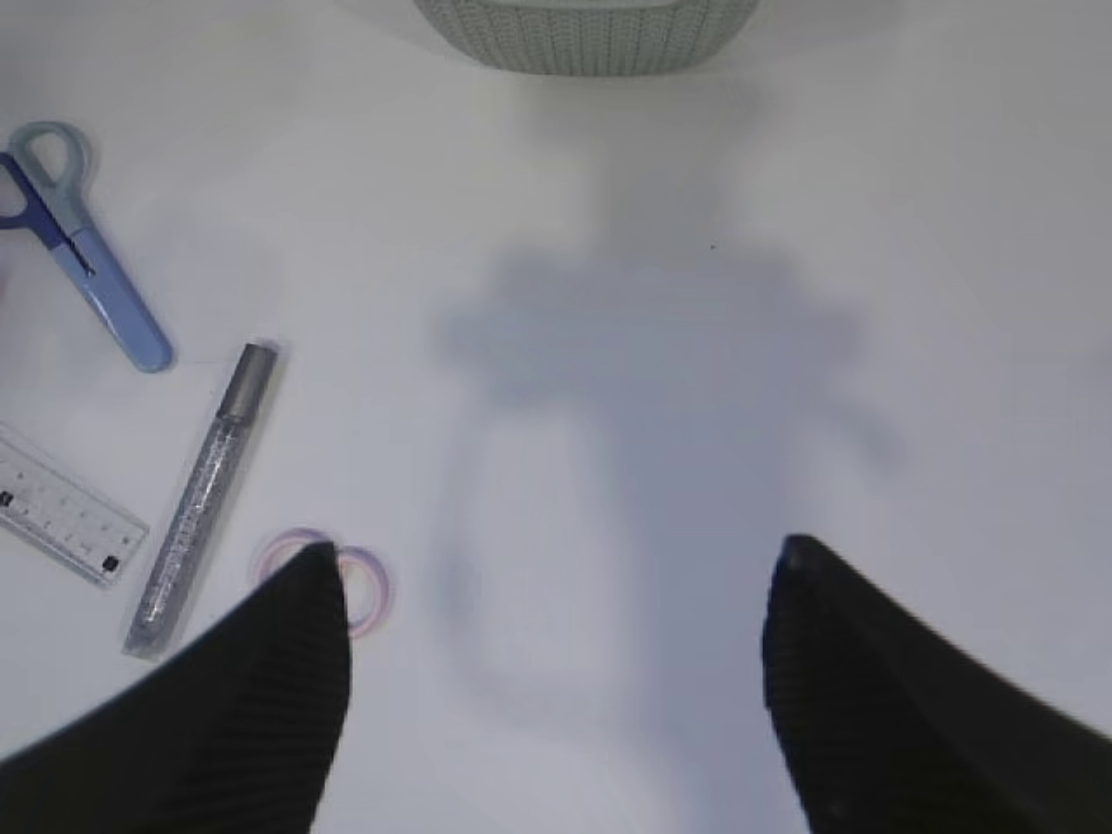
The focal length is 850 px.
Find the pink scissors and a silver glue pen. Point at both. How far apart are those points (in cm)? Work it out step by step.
Pink scissors: at (379, 582), depth ≈ 34.3 cm
Silver glue pen: at (200, 504), depth ≈ 34.1 cm
Gap across the image ≈ 7.7 cm
Depth gap = 34.3 − 34.1 = 0.2 cm
Distance = √(gap across the image² + depth gap²) = √(7.7² + 0.2²) = 7.7 cm
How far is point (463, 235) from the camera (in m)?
0.360
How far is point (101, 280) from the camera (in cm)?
35.9
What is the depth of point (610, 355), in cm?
35.0
